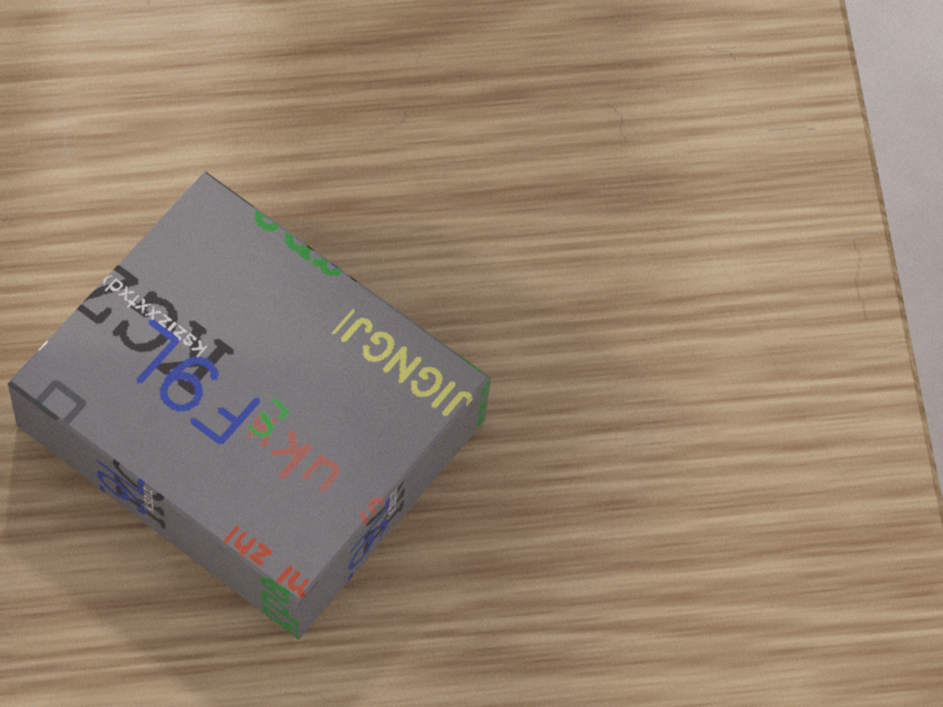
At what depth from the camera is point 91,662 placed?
2.381ft

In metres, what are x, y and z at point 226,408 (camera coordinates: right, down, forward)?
(-0.057, 0.013, 0.724)

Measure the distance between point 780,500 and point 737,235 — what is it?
0.237ft

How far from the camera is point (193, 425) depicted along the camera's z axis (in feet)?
2.37

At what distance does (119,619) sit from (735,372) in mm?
163

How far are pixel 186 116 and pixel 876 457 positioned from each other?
19.5 cm

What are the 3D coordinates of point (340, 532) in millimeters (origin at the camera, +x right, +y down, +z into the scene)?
(-30, 41, 713)

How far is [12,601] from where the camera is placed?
28.78 inches

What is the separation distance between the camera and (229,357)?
2.395 ft

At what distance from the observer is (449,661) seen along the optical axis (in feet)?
2.40

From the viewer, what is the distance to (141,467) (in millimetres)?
717

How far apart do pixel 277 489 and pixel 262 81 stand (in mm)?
127

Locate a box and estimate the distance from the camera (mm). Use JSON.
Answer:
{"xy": [250, 402], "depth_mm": 725}

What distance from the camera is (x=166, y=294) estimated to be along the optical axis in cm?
73.6

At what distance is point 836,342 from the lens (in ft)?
2.53
